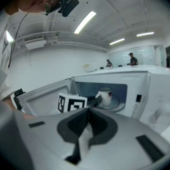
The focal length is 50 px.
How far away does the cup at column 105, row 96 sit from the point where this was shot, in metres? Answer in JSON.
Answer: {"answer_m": 0.239}
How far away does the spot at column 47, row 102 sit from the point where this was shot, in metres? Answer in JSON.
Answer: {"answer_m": 0.243}
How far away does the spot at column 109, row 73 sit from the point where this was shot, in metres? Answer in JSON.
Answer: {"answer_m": 0.127}
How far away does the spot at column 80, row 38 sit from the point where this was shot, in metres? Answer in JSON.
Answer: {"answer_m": 2.694}
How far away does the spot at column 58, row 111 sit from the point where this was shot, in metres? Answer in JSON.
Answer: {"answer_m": 0.148}
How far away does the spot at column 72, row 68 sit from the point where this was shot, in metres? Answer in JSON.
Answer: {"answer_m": 2.988}
